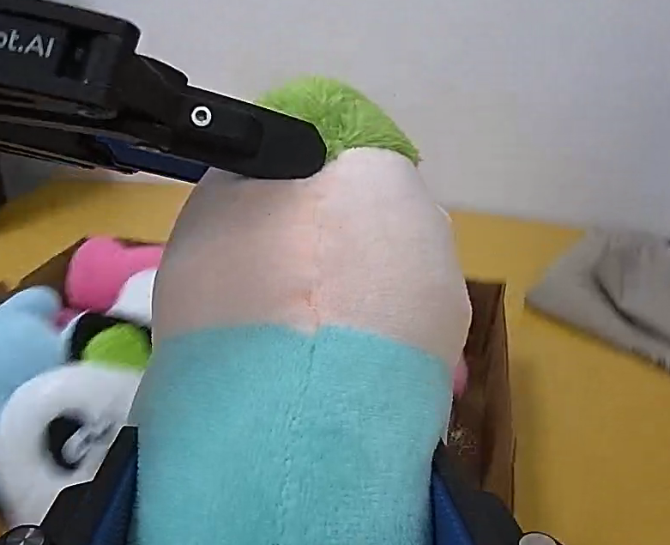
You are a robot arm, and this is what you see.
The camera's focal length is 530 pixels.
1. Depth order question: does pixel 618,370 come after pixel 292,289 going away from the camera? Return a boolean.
true
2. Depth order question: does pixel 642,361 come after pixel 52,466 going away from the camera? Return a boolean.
true
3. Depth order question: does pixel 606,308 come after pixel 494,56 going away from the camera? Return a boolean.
false
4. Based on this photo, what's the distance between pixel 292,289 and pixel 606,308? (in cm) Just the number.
56.2
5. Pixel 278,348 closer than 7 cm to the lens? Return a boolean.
false
